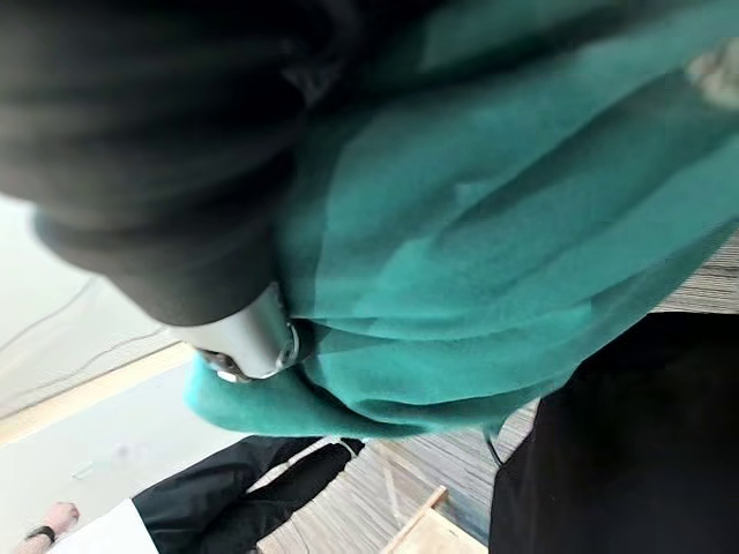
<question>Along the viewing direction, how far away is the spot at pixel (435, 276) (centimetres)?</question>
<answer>The spot at pixel (435, 276) sits about 9.2 cm away.</answer>
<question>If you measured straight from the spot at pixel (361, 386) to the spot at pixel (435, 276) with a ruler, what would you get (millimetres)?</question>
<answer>Straight line: 51 mm.</answer>
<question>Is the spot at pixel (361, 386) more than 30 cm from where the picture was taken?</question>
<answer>No</answer>
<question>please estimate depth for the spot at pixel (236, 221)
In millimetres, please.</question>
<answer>Depth: 70 mm.</answer>
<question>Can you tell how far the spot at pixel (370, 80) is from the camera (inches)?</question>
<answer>About 3.7 in from the camera.</answer>
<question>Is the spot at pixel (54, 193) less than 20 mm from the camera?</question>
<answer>No</answer>
